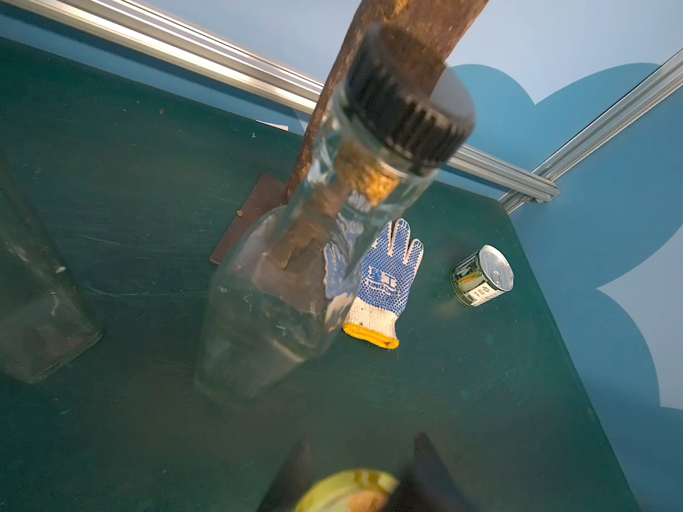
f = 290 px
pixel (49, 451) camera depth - 19.2 cm
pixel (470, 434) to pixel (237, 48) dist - 50.8 cm
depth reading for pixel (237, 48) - 34.7 cm
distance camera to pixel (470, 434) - 33.6 cm
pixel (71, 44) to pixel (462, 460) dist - 60.0 cm
